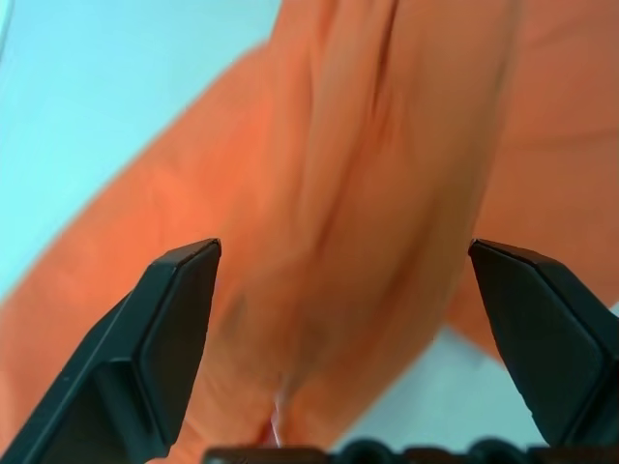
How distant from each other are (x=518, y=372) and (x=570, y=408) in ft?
0.05

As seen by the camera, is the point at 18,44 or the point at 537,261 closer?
the point at 537,261

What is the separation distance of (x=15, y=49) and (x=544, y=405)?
1.092 feet

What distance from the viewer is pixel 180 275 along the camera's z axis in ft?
0.25

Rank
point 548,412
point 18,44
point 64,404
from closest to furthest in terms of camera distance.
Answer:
point 64,404, point 548,412, point 18,44

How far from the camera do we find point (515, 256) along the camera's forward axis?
86 mm

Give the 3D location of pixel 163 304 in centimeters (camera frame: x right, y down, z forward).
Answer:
(-2.7, 1.3, 6.9)

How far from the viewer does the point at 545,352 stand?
0.07 metres

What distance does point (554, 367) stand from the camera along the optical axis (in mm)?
72

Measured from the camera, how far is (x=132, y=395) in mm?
63

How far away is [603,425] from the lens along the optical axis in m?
0.06

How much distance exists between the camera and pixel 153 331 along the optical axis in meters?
0.06

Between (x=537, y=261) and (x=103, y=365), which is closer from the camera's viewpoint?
(x=103, y=365)

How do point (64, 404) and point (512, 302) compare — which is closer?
point (64, 404)

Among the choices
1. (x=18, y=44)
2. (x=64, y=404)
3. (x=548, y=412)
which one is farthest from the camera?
(x=18, y=44)

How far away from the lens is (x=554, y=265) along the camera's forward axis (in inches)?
3.15

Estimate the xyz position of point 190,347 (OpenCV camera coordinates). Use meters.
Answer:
(-0.026, 0.025, 0.080)

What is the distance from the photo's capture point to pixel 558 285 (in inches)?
2.89

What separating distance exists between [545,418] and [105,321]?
8.6 centimetres

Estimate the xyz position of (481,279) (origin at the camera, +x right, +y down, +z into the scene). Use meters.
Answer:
(0.045, 0.013, 0.101)

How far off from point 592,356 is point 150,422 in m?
0.08

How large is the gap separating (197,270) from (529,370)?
0.07m
